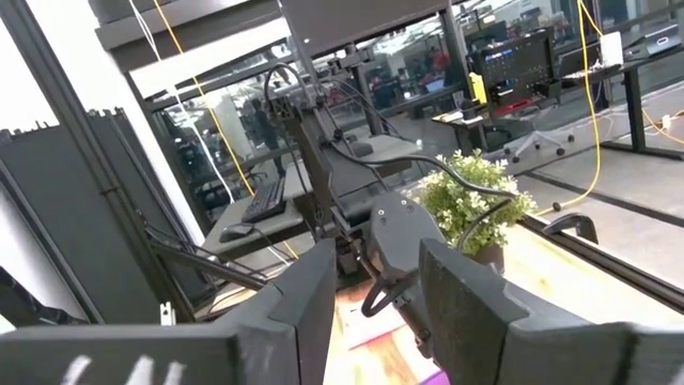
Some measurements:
Calculate the distance from the surface at (111, 342) to the surface at (167, 127).
(A) 3.8 ft (B) 7.0 ft (C) 13.1 ft (D) 2.0 ft
(C) 13.1 ft
ok so the surface at (12, 179) and the surface at (91, 148), which one is further away from the camera in this shot
(A) the surface at (12, 179) (B) the surface at (91, 148)
(A) the surface at (12, 179)
Tell me if the surface at (111, 342) is farther away than the surface at (317, 55).
(A) No (B) Yes
(A) No
Tell me the distance from the viewpoint to the surface at (167, 127).
(A) 5.6 ft (B) 11.5 ft (C) 23.6 ft
(B) 11.5 ft
